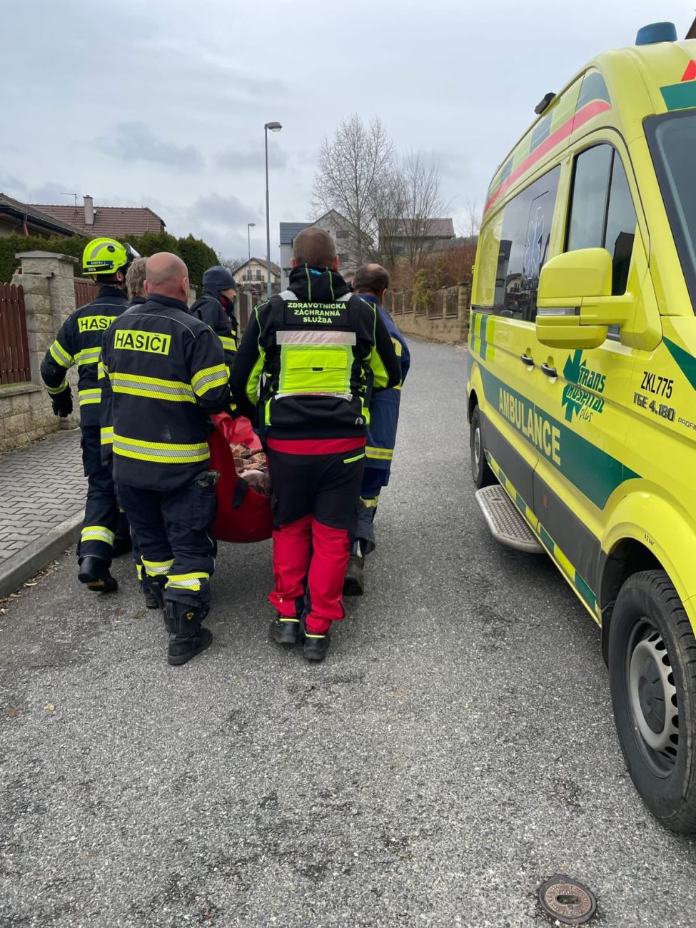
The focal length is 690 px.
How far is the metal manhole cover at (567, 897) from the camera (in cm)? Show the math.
Endpoints: (538, 900), (597, 900)
Actual size: about 17.0 cm
Size in pixels = 597 - 538 = 59 px
Depth = focal length * actual size / size in pixels = 690 * 17.0 / 59 = 198.8 cm
